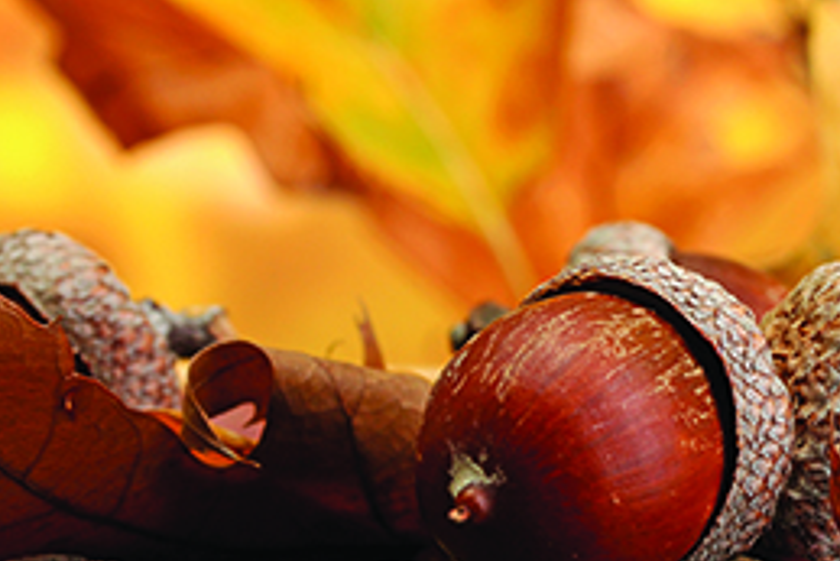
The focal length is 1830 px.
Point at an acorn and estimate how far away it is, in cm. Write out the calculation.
Position in the image: (604, 436)
Edge pixels: (426, 523), (767, 351)
Apparent span = √((767 - 426)² + (523 - 351)²) = 382 px
Actual span ≈ 2.3 cm
Depth = focal length · actual span / apparent span = 1830 · 2.3 / 382 = 11.0 cm
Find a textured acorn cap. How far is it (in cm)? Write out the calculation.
Position in the image: (737, 374)
Edge pixels: (647, 257), (773, 513)
Apparent span = √((773 - 647)² + (513 - 257)²) = 285 px
Actual span ≈ 1.8 cm
Depth = focal length · actual span / apparent span = 1830 · 1.8 / 285 = 11.6 cm
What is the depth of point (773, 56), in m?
0.226
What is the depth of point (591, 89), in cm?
21.5
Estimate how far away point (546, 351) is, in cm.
11.0
